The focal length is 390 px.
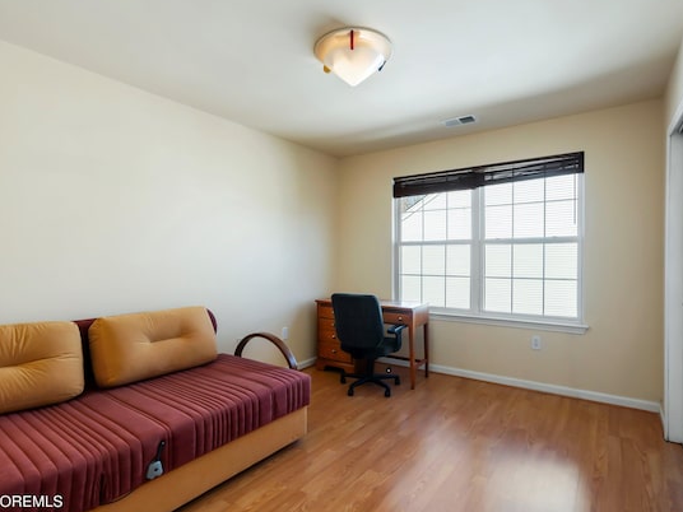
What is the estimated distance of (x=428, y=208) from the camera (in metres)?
4.21

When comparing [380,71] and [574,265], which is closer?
[380,71]

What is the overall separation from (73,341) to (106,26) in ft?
5.73

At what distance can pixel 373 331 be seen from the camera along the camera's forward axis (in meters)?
3.34

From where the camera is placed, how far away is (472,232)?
3.91 meters

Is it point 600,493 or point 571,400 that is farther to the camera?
point 571,400

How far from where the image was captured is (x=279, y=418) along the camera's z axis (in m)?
2.42

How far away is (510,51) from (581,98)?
3.58ft

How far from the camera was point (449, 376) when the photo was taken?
3934mm

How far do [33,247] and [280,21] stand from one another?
1.96 meters

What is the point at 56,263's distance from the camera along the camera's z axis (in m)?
2.42

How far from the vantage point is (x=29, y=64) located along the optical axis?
2.31m

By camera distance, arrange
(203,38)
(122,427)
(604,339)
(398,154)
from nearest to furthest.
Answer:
1. (122,427)
2. (203,38)
3. (604,339)
4. (398,154)

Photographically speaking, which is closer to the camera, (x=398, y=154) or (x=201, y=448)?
(x=201, y=448)

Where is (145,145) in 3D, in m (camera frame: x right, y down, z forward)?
(-1.46, -0.82, 2.88)

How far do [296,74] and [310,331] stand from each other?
274 cm

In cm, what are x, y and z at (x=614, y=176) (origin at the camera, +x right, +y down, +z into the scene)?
(225, -65, 315)

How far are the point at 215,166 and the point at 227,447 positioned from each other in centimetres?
228

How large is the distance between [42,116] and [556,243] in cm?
398

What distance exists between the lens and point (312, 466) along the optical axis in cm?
230

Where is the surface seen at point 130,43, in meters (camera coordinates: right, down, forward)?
(-1.22, -1.22, 2.23)

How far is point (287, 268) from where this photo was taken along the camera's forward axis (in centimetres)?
406

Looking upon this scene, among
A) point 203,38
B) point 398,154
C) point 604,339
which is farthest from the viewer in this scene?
point 398,154
